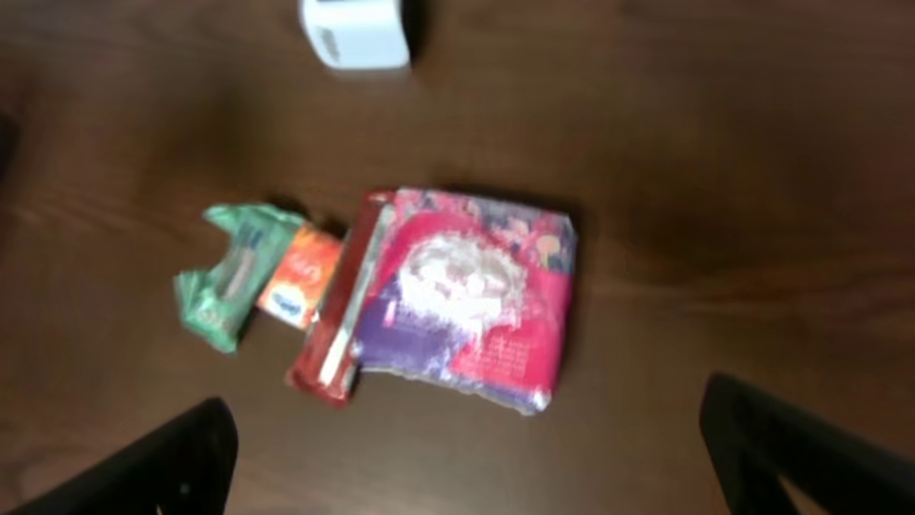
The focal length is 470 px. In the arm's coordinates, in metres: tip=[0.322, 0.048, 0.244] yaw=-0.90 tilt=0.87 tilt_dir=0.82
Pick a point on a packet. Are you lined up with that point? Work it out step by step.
Packet: at (218, 292)
Where the gripper would land if lowered vertically: (518, 453)
Offset right in the picture: about -0.224 m
Offset up in the picture: about 0.114 m
Picture right, in the arm's axes = (cos(yaw), sin(yaw)) = (cos(-0.90), sin(-0.90)) = (0.622, -0.783)
Picture up, in the arm's axes = (-sin(yaw), cos(yaw)) = (0.783, 0.622)
Move = offset right * picture right + offset up * picture up = -0.224 * (0.622, -0.783) + 0.114 * (0.783, 0.622) = (-0.050, 0.246) m
Target = tip + move = (0.322, 0.048) + (-0.050, 0.246) = (0.272, 0.294) m
Distance to move = sqrt((-0.050)^2 + 0.246^2) = 0.251 m
Lined up (within 0.02 m)? 0.251 >= 0.02, so no
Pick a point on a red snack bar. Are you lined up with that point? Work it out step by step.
Red snack bar: at (322, 372)
Where the gripper would land if lowered vertically: (518, 453)
Offset right in the picture: about -0.136 m
Offset up in the picture: about 0.053 m
Picture right, in the arm's axes = (cos(yaw), sin(yaw)) = (cos(-0.90), sin(-0.90)) = (0.622, -0.783)
Picture up, in the arm's axes = (-sin(yaw), cos(yaw)) = (0.783, 0.622)
Move = offset right * picture right + offset up * picture up = -0.136 * (0.622, -0.783) + 0.053 * (0.783, 0.622) = (-0.043, 0.139) m
Target = tip + move = (0.322, 0.048) + (-0.043, 0.139) = (0.279, 0.187) m
Distance to move = sqrt((-0.043)^2 + 0.139^2) = 0.145 m
Lined up (within 0.02 m)? 0.145 >= 0.02, so no
